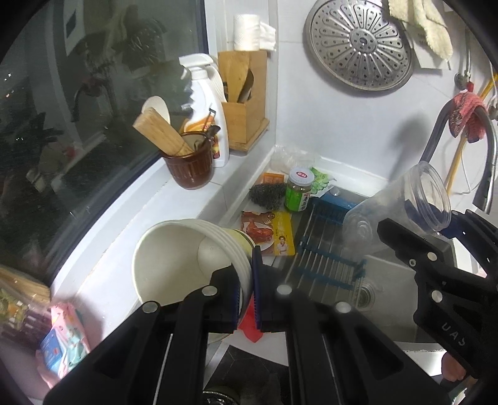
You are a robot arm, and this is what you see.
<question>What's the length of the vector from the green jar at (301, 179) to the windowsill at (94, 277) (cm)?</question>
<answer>The windowsill at (94, 277) lies at a distance from the green jar at (301, 179) of about 47.2 cm.</answer>
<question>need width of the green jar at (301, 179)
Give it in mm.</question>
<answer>Width-wise, the green jar at (301, 179) comes in at 56 mm.</answer>
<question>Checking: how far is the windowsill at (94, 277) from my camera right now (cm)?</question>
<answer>The camera sees the windowsill at (94, 277) at a depth of 25.1 cm.</answer>
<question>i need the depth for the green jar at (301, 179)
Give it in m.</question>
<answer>From the viewpoint of this photo, the green jar at (301, 179) is 0.410 m away.</answer>
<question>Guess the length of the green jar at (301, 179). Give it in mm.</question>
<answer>End to end, the green jar at (301, 179) spans about 109 mm.</answer>
